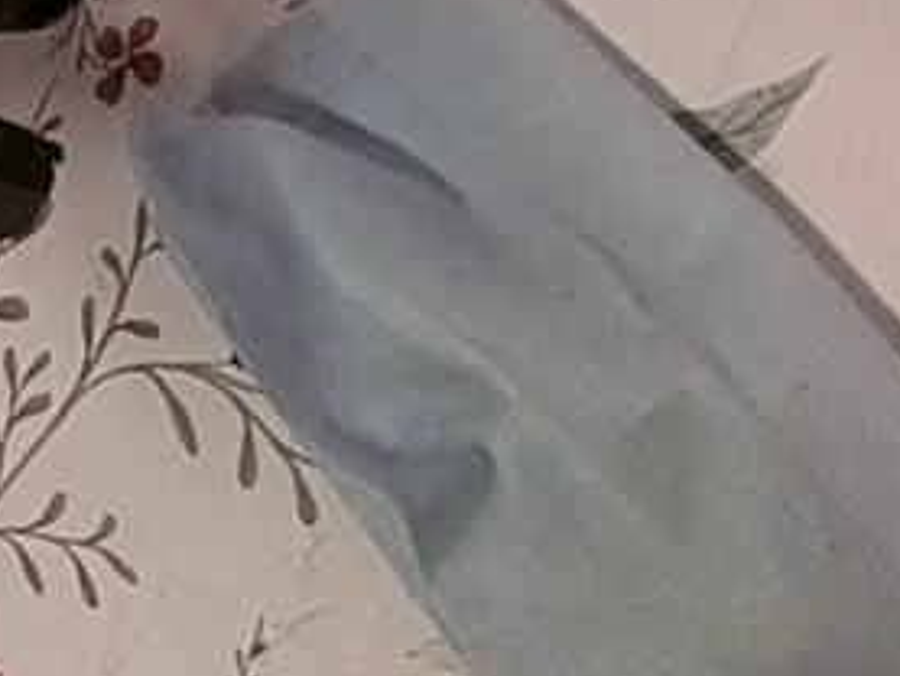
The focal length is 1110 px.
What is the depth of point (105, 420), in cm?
15.5
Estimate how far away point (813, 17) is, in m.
0.13
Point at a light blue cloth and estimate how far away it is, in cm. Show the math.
Position in the image: (755, 599)
Opposite edges: (406, 580), (794, 239)
Size in the image = √((794 − 406)² + (580 − 239)²) = 517 px
Real size ≈ 6.5 cm
Depth = focal length × real size ÷ size in the image = 1110 × 6.5 ÷ 517 = 14.0 cm
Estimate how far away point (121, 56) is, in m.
0.16
